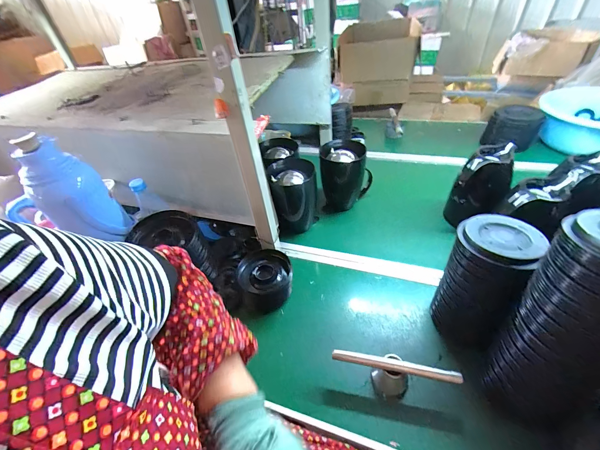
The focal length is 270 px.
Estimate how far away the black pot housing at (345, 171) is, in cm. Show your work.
Opposite edges: (345, 139), (345, 211)
Physical size ≈ 21.8 cm
Apparent size = 211 − 139 = 72 px
Depth = focal length × physical size ÷ apparent size = 270 × 21.8 ÷ 72 = 81.8 cm
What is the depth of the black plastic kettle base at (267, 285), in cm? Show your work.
Opposite edges: (264, 249), (264, 314)
Physical size ≈ 15.0 cm
Apparent size = 314 − 249 = 65 px
Depth = focal length × physical size ÷ apparent size = 270 × 15.0 ÷ 65 = 62.3 cm
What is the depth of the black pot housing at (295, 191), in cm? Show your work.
Opposite edges: (287, 158), (304, 232)
Physical size ≈ 21.1 cm
Apparent size = √((304 − 287)² + (232 − 158)²) = 76 px
Depth = focal length × physical size ÷ apparent size = 270 × 21.1 ÷ 76 = 75.0 cm
